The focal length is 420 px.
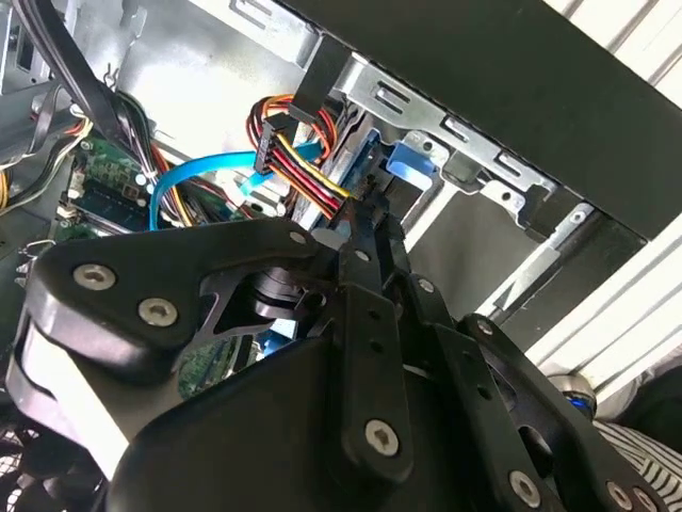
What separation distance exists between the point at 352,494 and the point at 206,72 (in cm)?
29.0

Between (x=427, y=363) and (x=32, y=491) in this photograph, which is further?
(x=32, y=491)

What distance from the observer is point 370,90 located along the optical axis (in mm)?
127

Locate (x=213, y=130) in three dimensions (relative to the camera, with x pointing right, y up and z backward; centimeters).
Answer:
(-9.1, 9.0, -30.7)

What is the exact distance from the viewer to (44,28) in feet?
0.52

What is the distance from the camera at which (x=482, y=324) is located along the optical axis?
0.390ft

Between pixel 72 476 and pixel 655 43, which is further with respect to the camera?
pixel 72 476

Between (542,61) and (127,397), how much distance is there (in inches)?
5.07

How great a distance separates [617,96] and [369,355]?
0.355ft

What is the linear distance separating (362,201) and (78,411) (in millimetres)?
108

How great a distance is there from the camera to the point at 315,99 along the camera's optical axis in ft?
0.42

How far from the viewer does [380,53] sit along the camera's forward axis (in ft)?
0.38

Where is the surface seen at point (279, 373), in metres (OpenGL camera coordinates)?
(-0.010, -0.021, -0.075)

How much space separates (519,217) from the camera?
159mm

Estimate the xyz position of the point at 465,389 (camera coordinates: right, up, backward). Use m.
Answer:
(0.025, -0.026, -0.082)

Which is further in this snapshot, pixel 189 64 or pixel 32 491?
pixel 32 491

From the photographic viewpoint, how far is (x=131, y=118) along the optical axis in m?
0.23

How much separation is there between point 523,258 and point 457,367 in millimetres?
90

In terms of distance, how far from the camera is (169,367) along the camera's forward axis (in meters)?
0.07

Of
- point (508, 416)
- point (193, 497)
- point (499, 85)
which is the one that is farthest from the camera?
point (499, 85)

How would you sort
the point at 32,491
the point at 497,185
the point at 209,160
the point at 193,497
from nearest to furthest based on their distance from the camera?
the point at 193,497 < the point at 497,185 < the point at 209,160 < the point at 32,491

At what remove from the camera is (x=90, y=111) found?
0.18m

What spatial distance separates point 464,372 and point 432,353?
1.1 cm
